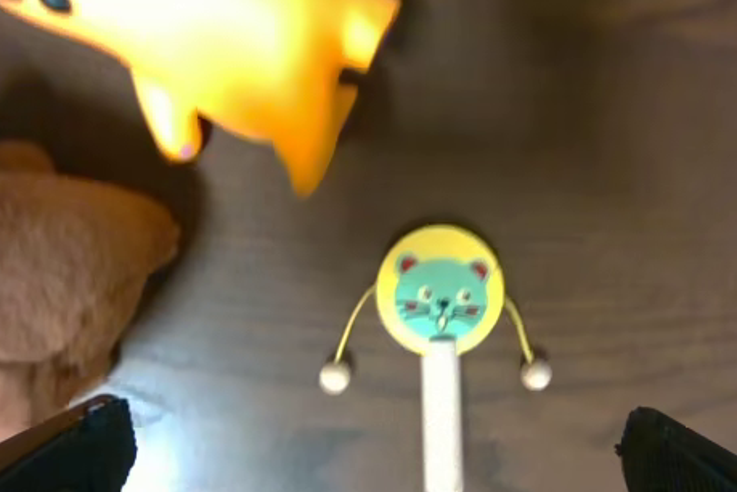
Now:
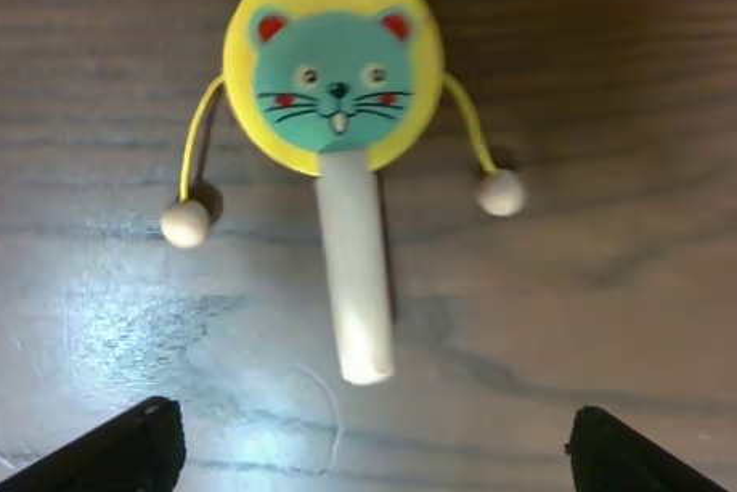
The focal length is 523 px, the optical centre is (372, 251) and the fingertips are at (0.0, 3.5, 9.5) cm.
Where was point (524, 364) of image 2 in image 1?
out of view
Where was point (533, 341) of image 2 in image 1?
[556, 482]
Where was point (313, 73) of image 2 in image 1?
[430, 291]
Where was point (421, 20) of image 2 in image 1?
[493, 266]
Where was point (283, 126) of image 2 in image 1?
[409, 322]
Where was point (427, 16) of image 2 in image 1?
[497, 265]
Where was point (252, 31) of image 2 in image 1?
[397, 264]
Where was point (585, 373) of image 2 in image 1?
out of view
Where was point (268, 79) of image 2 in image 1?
[403, 293]
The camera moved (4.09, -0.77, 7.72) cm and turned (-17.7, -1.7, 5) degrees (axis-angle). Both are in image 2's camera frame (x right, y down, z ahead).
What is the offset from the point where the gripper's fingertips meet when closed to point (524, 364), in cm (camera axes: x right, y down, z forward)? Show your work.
Match in image 1: out of view, so can't triangulate
Estimated depth ≈ 16.1 cm
Right of the camera = (x − centre x) × depth / focal length = (524 − 372) × 16.1 / 523 = 4.7 cm
Down from the camera = (y − centre y) × depth / focal length = (364 − 251) × 16.1 / 523 = 3.5 cm
From the fingertips = (right, down, depth) − fingertips = (4.7, 3.5, 16.1) − (0.0, 3.5, 9.5) = (4.7, 0.0, 6.6) cm
Between the fingers? no
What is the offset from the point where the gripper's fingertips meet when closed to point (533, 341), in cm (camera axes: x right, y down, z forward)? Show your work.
Match in image 1: (556, 482)
Lens distortion: small
Without the rotation = (556, 482) rotated by (17.7, 1.7, -5) degrees = (570, 293)
Shift in y = 293 − 341 = -48 px
Pixels from centre = 293 − 251 = 42 px
Depth = (focal length × move down − pixels from centre × move ahead) / shift = (523 × (-0.77) − 42 × 7.72) / (-48) = (-402.71 − 324.24) / (-48) = -726.95 / (-48) = 15.1 cm
Right of the camera = (x − centre x) × depth / focal length = (533 − 372) × 15.1 / 523 = 4.6 cm
Down from the camera = (y − centre y) × depth / focal length = (341 − 251) × 15.1 / 523 = 2.6 cm
From the fingertips = (right, down, depth) − fingertips = (4.6, 2.6, 15.1) − (0.0, 3.5, 9.5) = (4.6, -0.9, 5.6) cm
Between the fingers? no
